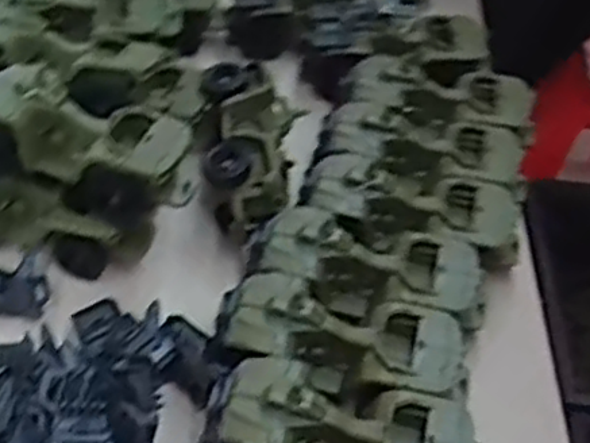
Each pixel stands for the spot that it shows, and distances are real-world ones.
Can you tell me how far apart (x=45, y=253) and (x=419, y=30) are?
0.45 meters

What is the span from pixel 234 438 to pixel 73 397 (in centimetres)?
12.1

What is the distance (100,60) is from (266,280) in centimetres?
23.4

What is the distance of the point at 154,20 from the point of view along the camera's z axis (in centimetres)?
81.4

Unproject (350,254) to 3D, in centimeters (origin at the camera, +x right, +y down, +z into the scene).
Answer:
(4.4, 2.7, 70.8)

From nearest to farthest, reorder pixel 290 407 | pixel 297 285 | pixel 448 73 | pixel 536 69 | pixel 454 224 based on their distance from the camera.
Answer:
pixel 290 407, pixel 297 285, pixel 454 224, pixel 448 73, pixel 536 69

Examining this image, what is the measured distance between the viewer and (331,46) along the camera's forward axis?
2.963 feet

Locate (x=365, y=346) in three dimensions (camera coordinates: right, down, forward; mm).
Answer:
(52, 93, 660)

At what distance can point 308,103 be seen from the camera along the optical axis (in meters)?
0.95

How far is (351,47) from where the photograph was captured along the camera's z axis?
89.4 centimetres

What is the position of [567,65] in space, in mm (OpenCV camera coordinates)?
(497, -285, 1659)

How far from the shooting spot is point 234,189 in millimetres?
746

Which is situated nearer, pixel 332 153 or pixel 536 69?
pixel 332 153

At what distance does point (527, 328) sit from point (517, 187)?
0.414 ft

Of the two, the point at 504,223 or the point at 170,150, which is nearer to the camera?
the point at 170,150

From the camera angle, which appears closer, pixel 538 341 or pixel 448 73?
pixel 538 341

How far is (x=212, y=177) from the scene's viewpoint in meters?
0.75

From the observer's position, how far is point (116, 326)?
69.3 cm

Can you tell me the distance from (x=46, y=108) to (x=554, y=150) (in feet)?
4.61

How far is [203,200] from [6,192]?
0.18m

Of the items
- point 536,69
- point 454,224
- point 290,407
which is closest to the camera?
point 290,407

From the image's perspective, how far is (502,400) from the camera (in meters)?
0.80

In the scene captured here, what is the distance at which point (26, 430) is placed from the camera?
0.60 metres
